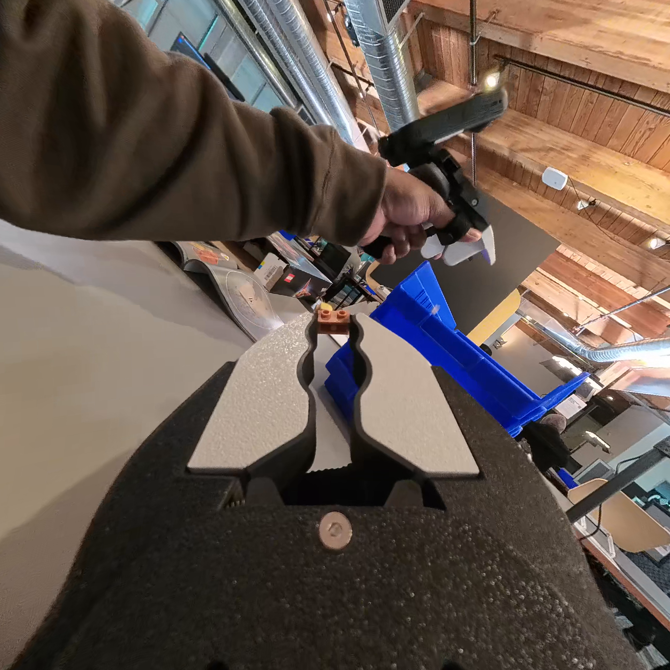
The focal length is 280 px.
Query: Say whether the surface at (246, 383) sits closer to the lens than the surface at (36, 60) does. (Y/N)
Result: Y.
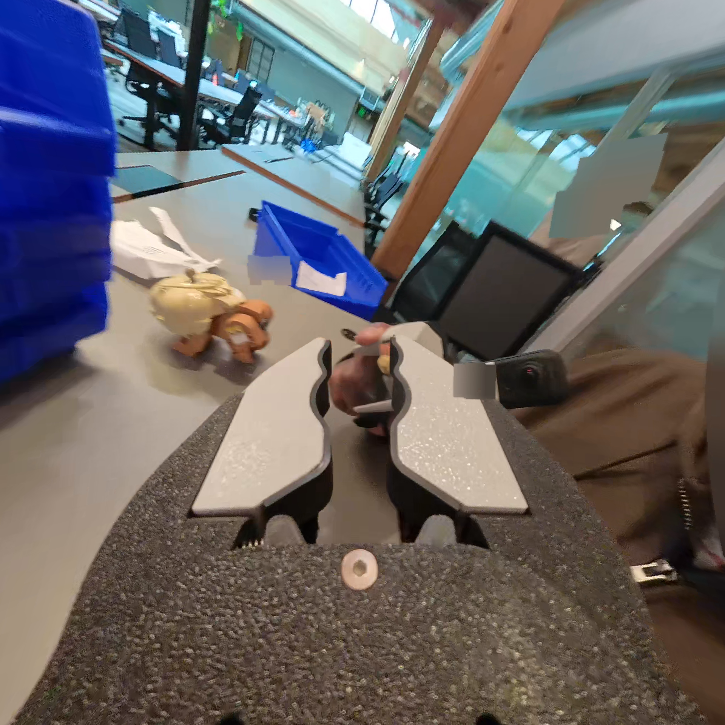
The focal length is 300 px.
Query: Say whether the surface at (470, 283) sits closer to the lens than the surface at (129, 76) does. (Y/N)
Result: Y.
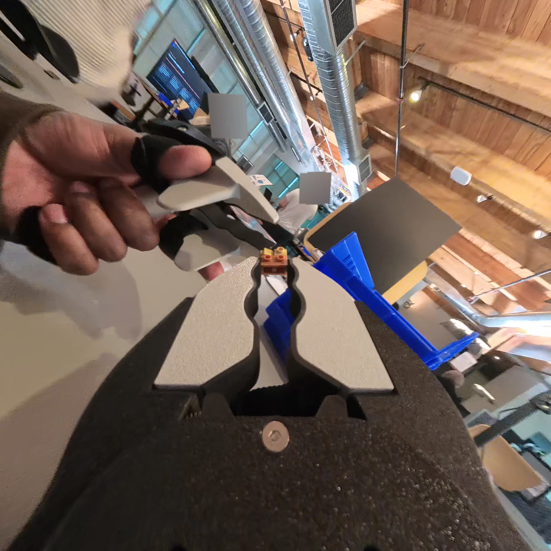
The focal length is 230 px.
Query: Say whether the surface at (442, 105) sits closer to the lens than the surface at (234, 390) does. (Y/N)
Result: N.
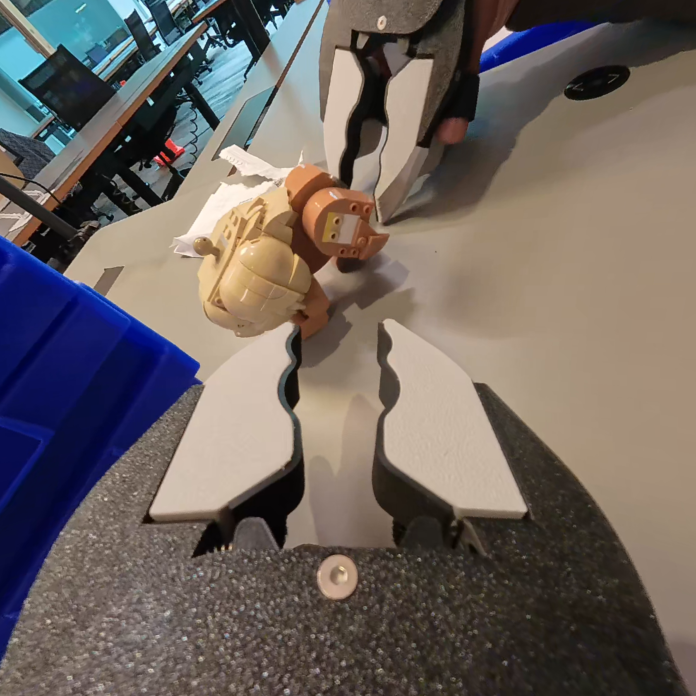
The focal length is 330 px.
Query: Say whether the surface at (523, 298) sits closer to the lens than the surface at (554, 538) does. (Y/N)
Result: N.
